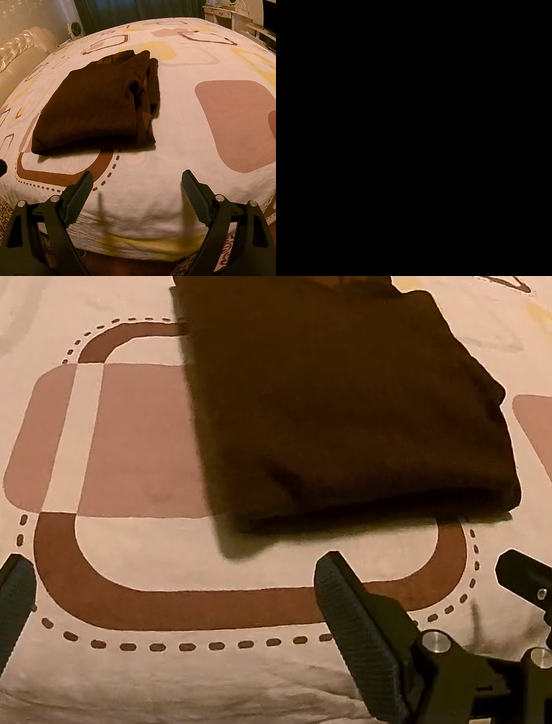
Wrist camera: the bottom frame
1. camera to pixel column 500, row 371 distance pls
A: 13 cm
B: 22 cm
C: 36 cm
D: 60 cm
C
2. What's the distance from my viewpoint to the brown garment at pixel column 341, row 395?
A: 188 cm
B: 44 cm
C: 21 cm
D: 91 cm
C
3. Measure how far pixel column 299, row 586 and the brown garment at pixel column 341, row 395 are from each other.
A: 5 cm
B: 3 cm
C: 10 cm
C
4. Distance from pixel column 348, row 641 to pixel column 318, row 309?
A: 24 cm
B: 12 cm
A
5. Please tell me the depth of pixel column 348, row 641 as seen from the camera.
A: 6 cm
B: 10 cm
B
